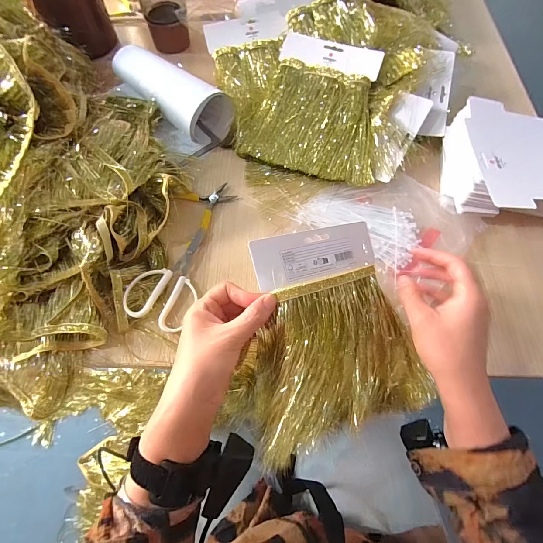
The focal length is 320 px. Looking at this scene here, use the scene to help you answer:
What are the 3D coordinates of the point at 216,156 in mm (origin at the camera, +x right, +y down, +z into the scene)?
(-89, -186, 521)

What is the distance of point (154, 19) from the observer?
0.604 m

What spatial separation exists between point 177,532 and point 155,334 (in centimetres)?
19.8

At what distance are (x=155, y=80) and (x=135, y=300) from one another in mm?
359

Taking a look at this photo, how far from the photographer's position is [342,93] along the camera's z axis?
507mm

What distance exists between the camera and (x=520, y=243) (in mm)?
469

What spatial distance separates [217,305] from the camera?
323 millimetres

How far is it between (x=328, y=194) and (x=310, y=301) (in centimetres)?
22.2

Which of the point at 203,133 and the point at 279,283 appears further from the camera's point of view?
the point at 203,133

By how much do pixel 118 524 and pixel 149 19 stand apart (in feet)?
2.506

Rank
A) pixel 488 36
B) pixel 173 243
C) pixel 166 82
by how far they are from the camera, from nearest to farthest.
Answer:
pixel 173 243 < pixel 166 82 < pixel 488 36

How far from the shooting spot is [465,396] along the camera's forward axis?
0.288 meters

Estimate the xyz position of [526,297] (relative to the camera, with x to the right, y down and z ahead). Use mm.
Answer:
(342, 35, 432)

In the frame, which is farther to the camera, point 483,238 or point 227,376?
point 483,238

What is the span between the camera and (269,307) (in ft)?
1.024

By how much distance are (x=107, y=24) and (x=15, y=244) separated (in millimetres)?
504

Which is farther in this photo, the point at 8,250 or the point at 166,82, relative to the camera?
the point at 166,82

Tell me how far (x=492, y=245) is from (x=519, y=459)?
0.288 metres

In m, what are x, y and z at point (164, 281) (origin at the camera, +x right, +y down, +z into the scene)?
(-0.138, 0.013, 0.415)

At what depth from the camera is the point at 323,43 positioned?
538 mm

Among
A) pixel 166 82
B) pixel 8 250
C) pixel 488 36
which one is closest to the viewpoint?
pixel 8 250

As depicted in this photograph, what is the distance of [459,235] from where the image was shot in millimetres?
451

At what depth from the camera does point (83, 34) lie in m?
0.574
